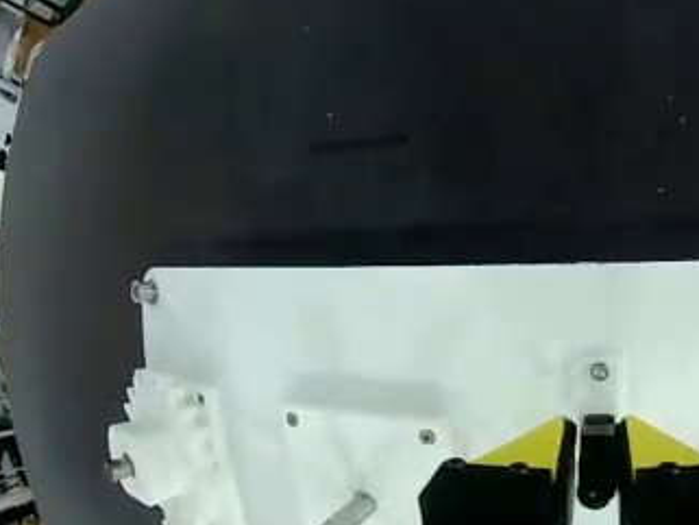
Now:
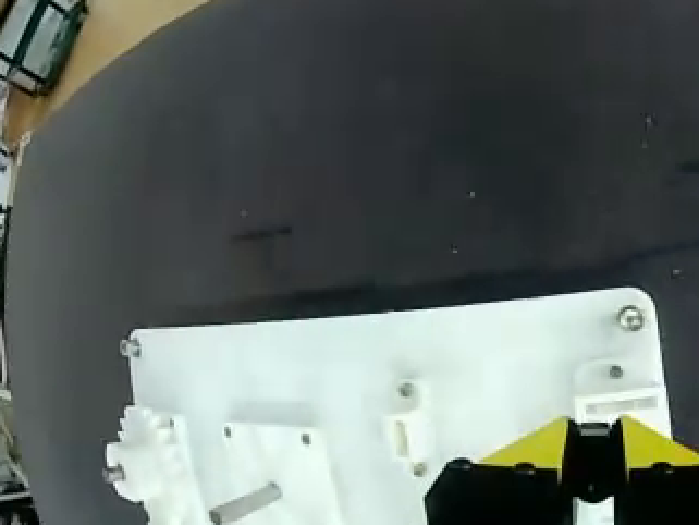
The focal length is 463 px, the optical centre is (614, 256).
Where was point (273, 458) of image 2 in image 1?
[365, 459]
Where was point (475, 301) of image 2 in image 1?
[681, 255]
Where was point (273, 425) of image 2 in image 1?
[366, 413]
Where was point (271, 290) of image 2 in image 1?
[364, 223]
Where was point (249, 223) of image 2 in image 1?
[333, 130]
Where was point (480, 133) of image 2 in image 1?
[685, 51]
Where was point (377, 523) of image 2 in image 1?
out of view
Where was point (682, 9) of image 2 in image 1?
out of view
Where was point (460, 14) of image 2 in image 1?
out of view
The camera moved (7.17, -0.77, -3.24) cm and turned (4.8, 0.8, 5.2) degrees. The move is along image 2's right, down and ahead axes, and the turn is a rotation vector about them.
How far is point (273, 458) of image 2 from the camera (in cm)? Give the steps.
Same point in image 1: (365, 459)
Lens distortion: too large to triangulate
Estimated depth: about 14.2 cm
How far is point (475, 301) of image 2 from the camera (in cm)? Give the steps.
Same point in image 1: (681, 255)
Lens distortion: small
With the camera's turn undone = (681, 255) rotated by (-4.8, -0.8, -5.2) degrees = (676, 288)
Disparity in x = 676 - 475 = 201 px
Pixels from centre = 676 - 614 = 62 px
Depth = (focal length * move right - pixels from centre * move ahead) / disparity = (463 * 7.17 - 62 * (-3.24)) / 201 = (3319.71 - (-200.88)) / 201 = 3520.59 / 201 = 17.5 cm
